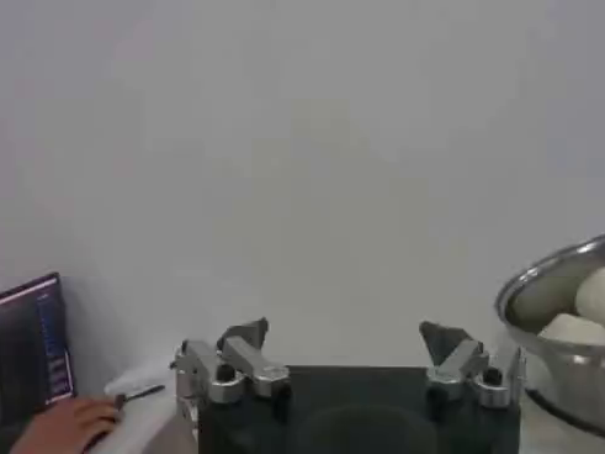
Input: depth from camera for pixel (57, 184)
In inches, please. Round it. Write numbers in words.
Output: thirty-two inches
Input: depth from camera for pixel (65, 117)
In inches, please. Round it. Write numbers in words.
Output: thirty-one inches
Input: depth from camera for pixel (17, 207)
In inches, please. Round it. Write numbers in words.
Output: thirty-three inches
